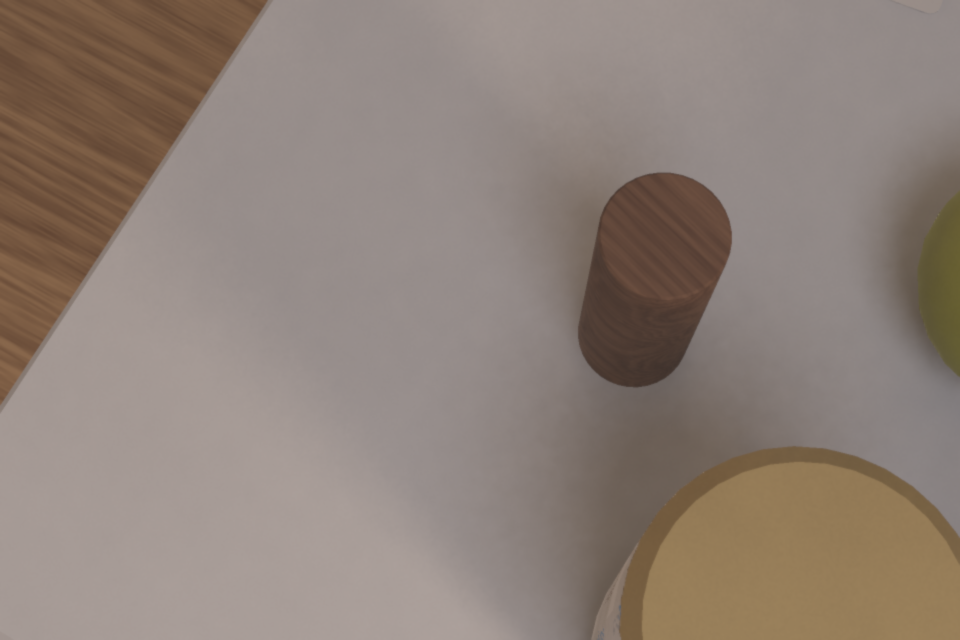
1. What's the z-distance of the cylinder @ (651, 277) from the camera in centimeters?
38.3
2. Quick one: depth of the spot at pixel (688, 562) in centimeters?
34.4
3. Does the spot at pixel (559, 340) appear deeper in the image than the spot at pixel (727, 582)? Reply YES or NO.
YES
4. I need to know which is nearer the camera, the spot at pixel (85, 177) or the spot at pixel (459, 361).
spot at pixel (459, 361)
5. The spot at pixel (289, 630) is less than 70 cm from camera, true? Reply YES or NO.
YES
